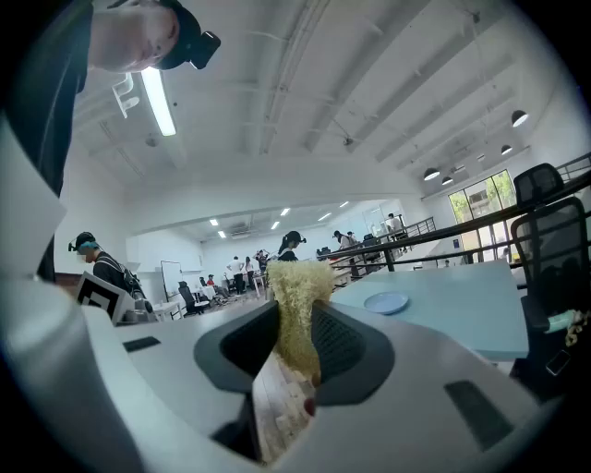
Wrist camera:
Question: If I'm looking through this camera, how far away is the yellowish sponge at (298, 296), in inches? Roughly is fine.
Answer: 4

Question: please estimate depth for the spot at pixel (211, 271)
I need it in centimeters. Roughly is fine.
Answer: 523

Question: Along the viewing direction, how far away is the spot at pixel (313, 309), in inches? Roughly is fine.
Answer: 4

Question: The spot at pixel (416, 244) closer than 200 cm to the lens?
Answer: Yes.

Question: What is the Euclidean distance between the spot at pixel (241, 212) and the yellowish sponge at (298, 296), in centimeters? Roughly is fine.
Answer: 253

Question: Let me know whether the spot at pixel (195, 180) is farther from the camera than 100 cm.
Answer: Yes.

